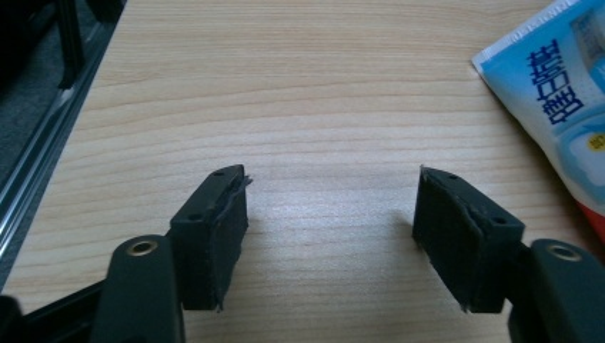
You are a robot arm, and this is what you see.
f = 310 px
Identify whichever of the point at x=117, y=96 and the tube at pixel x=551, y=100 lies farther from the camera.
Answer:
the point at x=117, y=96
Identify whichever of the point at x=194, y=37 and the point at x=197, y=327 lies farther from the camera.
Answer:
the point at x=194, y=37
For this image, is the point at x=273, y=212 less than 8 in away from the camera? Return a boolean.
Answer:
true
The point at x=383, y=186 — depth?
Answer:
about 4.6 in
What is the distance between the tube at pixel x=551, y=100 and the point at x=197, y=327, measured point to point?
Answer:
about 5.5 in
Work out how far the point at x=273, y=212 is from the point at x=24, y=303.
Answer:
about 3.2 in
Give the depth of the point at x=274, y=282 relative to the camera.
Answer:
about 3.9 in
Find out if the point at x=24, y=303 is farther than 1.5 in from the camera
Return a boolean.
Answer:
true
